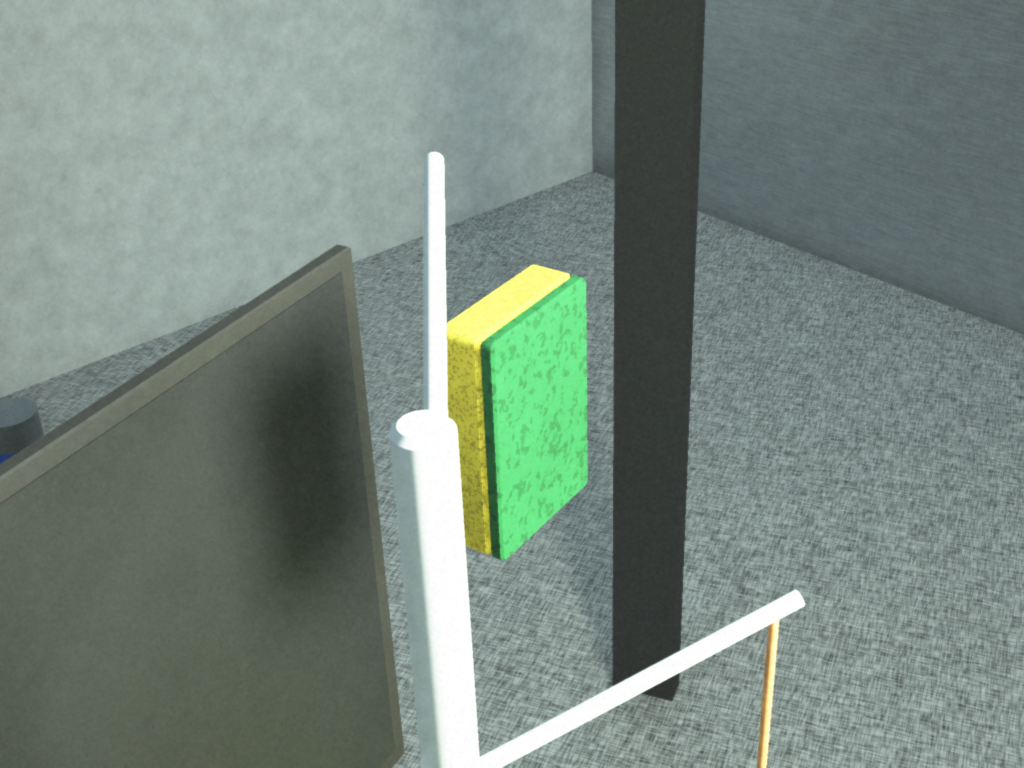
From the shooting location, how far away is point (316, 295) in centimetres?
60.9

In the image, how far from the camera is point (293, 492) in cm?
62.9

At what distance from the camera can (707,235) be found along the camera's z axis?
3.768m

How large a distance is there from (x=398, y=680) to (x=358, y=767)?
62.12 inches

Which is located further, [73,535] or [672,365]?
[672,365]

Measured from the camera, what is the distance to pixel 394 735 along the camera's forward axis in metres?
0.776

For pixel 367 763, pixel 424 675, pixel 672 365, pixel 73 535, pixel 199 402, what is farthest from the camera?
pixel 672 365

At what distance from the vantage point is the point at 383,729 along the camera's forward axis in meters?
0.762

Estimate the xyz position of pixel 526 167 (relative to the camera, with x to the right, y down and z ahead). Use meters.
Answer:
(0.043, -0.641, 4.003)

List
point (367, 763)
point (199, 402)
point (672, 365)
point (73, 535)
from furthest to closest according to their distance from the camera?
1. point (672, 365)
2. point (367, 763)
3. point (199, 402)
4. point (73, 535)

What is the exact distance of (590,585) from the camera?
2.490 metres

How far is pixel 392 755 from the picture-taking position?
78.0 cm

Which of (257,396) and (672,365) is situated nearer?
(257,396)

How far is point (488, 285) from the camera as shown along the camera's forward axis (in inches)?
139.81

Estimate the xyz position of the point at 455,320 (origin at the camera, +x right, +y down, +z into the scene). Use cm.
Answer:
(-2.0, -2.3, 48.8)

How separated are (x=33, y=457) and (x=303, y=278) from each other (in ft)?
0.518

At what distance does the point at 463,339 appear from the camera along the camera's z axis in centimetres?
47.8

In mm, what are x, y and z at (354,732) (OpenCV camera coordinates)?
(-85, 189, 733)

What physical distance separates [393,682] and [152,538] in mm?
249

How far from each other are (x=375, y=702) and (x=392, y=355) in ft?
8.284

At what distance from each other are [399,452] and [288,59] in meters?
3.160

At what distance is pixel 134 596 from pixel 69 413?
2666 millimetres
